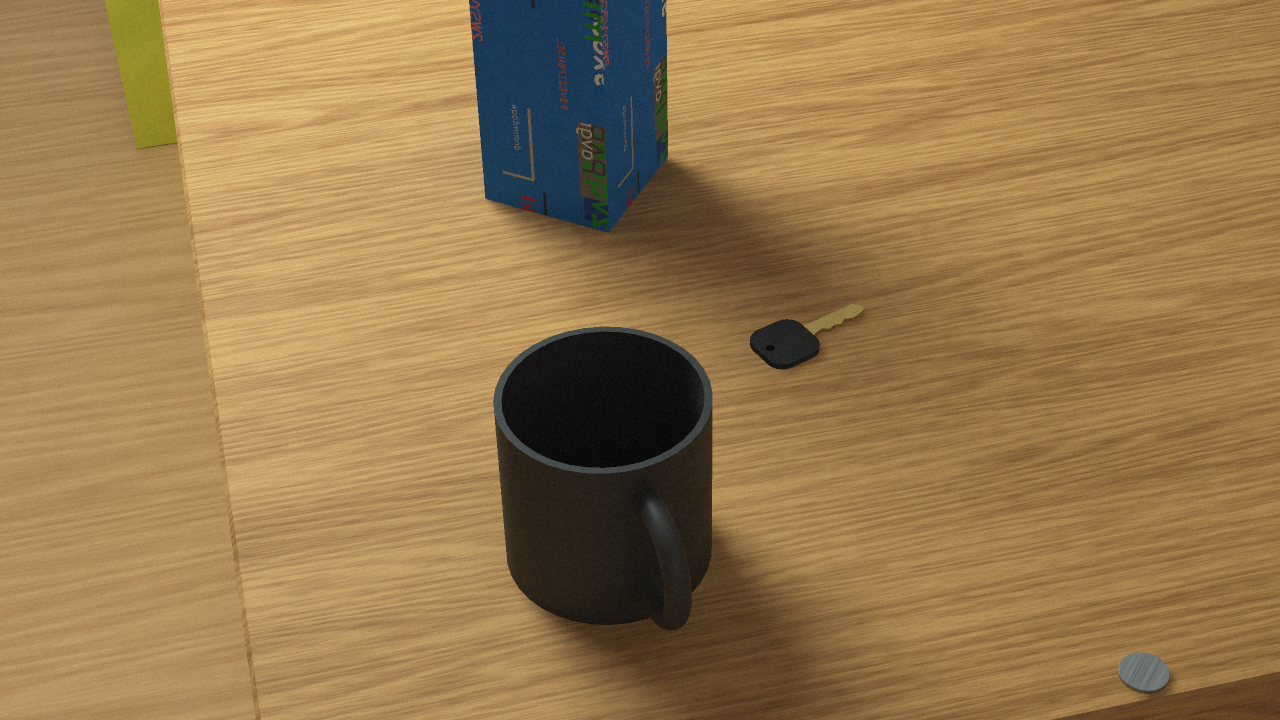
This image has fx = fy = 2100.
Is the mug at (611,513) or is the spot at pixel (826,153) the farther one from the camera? the spot at pixel (826,153)
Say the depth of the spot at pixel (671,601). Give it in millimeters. around 746 mm
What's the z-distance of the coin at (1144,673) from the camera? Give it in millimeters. around 775 mm
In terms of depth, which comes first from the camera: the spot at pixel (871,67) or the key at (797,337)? the key at (797,337)
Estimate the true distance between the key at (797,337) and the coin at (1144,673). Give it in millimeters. around 225 mm
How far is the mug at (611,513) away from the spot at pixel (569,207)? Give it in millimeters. around 258 mm
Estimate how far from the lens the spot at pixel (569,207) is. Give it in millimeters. around 985 mm
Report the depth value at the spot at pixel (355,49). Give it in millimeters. around 1109 mm
